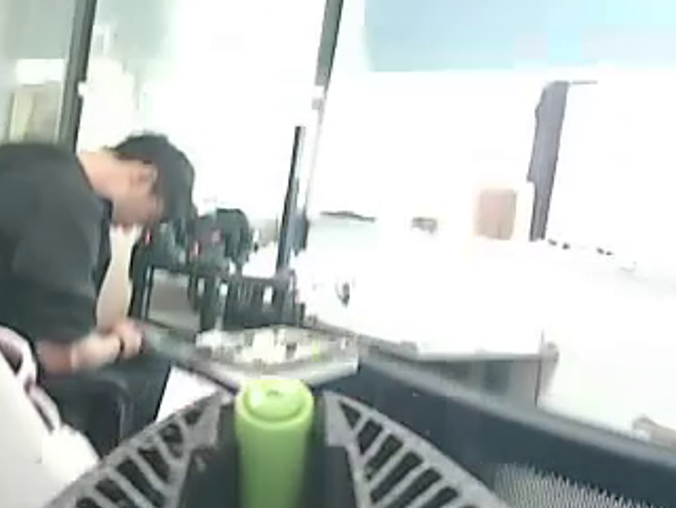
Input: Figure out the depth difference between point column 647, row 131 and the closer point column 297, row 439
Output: Behind point column 297, row 439, at a greater camera distance, sits point column 647, row 131, by 218 centimeters.
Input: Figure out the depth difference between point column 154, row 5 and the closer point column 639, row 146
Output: Behind point column 639, row 146, at a greater camera distance, sits point column 154, row 5, by 52 centimeters.
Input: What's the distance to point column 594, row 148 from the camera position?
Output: Relative to the camera, point column 594, row 148 sits at a depth of 239 centimeters.
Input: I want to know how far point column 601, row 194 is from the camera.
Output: In camera coordinates, point column 601, row 194 has a depth of 239 centimeters.
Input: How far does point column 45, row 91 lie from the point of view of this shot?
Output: The depth of point column 45, row 91 is 274 centimeters.
